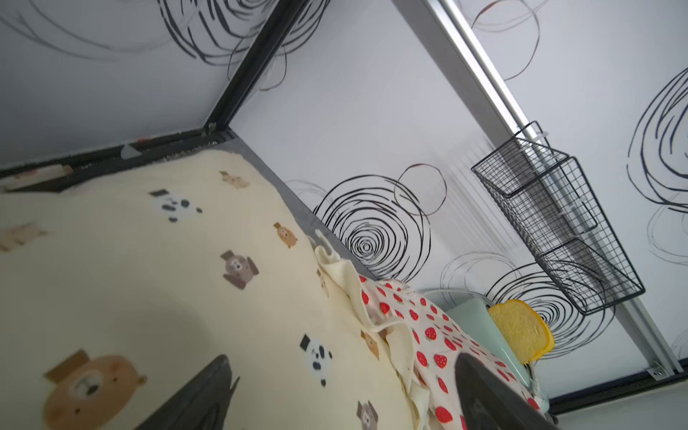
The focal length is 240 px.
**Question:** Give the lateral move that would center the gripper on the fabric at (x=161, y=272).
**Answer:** 4.0 in to the left

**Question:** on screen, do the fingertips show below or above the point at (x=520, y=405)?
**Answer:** above

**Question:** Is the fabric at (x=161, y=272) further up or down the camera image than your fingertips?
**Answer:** up

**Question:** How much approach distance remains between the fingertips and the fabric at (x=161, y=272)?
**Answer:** 1.8 in

